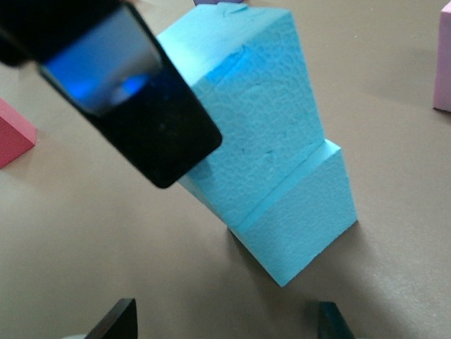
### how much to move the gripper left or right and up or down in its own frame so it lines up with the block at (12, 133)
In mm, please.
304 mm left, then 110 mm up

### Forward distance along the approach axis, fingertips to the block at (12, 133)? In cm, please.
about 26.5 cm

